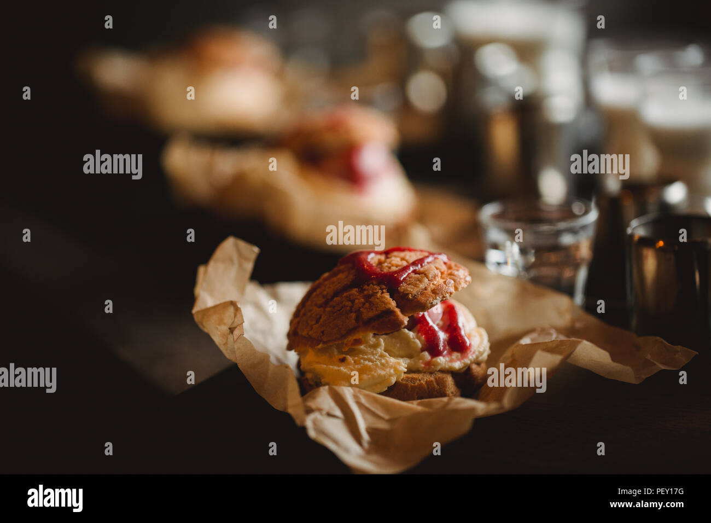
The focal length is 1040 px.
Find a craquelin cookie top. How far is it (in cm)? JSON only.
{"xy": [373, 295], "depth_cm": 41.4}
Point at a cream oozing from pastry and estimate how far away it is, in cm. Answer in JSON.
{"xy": [389, 357], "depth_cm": 41.5}
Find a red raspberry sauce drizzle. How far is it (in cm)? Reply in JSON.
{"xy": [388, 275], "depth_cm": 41.8}
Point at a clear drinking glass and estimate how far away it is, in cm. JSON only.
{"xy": [621, 104], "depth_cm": 66.3}
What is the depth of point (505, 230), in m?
0.52
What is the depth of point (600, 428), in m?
0.40
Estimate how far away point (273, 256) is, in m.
0.64
